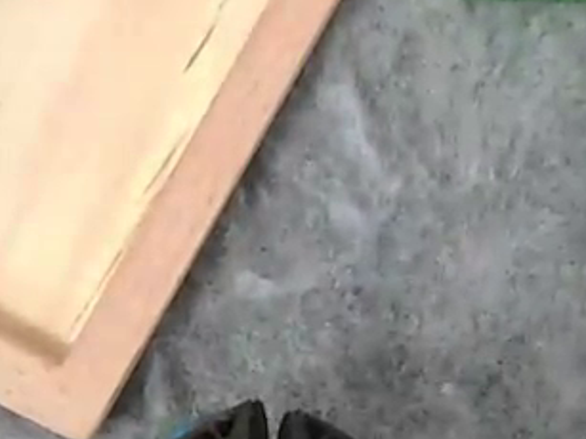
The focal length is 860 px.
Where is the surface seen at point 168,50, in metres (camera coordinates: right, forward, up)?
(-0.023, 0.163, 0.031)

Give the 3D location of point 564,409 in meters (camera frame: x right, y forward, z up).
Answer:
(0.052, 0.164, -0.036)

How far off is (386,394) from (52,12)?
9.3 centimetres

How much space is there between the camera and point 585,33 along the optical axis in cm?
16.9

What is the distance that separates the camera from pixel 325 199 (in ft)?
0.529

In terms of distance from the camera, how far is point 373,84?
0.164 m

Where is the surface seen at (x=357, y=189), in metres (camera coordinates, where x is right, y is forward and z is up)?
(0.012, 0.162, 0.005)

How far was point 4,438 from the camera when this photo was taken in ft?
0.498

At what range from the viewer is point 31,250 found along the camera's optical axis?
0.512 ft

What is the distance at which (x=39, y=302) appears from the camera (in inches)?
6.10

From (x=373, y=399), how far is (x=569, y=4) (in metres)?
0.084

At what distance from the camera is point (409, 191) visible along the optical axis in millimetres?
163

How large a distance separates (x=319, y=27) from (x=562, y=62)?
0.048 meters

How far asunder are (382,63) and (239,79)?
0.028m

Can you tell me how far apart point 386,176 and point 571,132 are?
0.037 meters

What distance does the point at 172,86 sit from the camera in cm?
16.2

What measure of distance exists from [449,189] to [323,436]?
0.198ft

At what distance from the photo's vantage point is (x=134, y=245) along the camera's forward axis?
0.153 metres
